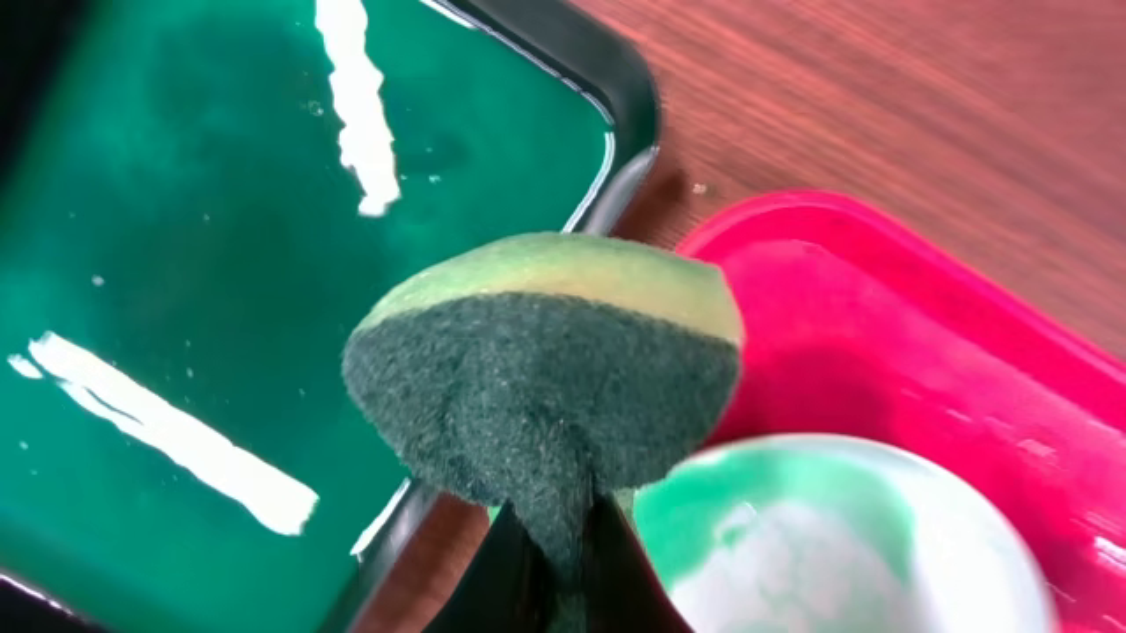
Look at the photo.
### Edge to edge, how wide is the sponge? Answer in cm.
roughly 4.2 centimeters

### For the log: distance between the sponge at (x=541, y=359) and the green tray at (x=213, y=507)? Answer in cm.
roughly 18.9 centimeters

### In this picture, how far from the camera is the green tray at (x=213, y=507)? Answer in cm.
roughly 20.2 centimeters

